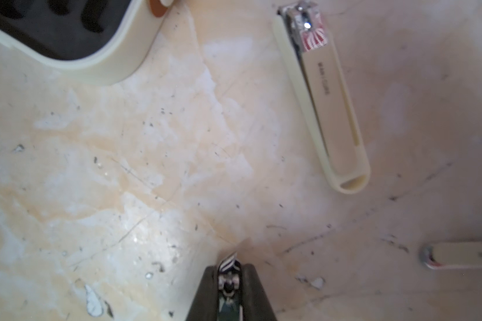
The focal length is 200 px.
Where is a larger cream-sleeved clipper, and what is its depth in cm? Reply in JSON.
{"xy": [322, 99], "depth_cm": 9.2}
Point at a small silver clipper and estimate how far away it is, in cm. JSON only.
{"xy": [227, 320], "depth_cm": 9.0}
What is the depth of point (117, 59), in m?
0.086
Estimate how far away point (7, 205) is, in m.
0.098
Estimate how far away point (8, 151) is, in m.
0.098
